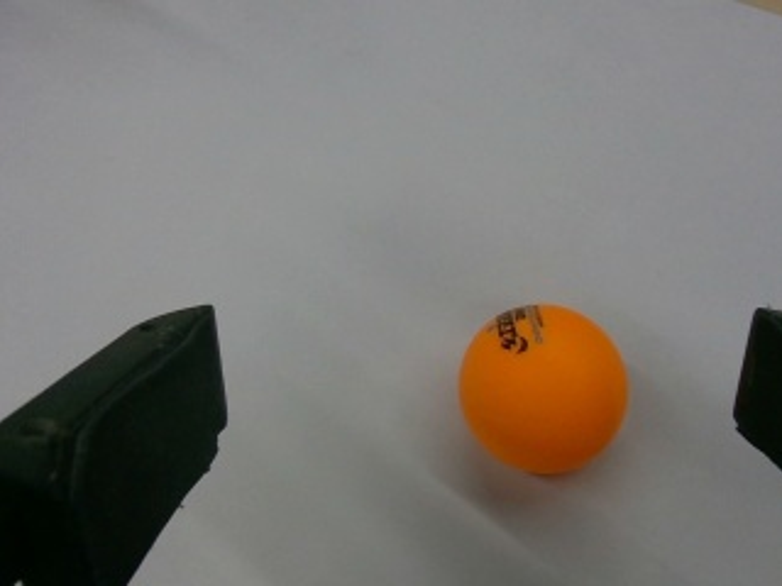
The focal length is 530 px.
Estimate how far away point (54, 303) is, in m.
0.17
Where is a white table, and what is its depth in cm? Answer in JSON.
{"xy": [345, 147], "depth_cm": 20.1}
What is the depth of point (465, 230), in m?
0.18
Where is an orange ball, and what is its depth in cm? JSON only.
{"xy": [543, 389], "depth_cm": 11.2}
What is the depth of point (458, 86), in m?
0.22
